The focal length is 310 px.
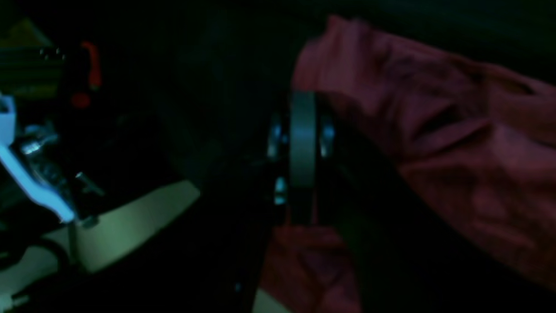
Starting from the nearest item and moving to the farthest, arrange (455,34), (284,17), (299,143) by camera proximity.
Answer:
(299,143) < (455,34) < (284,17)

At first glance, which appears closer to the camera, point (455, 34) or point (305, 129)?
point (305, 129)

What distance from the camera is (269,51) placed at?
220mm

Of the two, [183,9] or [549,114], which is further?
[183,9]

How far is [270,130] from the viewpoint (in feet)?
0.283

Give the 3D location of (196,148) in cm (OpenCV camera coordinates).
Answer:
(-8.1, -0.8, 31.6)

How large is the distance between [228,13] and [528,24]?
7.69 inches

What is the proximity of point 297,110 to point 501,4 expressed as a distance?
113 millimetres

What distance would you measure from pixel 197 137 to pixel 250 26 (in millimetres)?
127

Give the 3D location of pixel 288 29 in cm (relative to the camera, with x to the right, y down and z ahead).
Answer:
(0.7, -8.6, 20.3)

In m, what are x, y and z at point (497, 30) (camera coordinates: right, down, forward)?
(0.100, -0.058, 0.127)

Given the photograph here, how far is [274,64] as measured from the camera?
220mm

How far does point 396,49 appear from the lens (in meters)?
0.157

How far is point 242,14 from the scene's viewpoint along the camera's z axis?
22.6 cm

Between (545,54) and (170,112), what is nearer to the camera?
(545,54)

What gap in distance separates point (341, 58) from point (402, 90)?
0.135ft

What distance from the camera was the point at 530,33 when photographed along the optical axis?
120 millimetres

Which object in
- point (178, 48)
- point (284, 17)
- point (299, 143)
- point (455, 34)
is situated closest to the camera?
point (299, 143)

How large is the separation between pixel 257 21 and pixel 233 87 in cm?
5.8

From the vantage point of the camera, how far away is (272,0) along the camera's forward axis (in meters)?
0.205

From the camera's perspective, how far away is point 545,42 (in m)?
0.117

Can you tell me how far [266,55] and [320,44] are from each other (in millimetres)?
52

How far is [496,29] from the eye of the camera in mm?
127
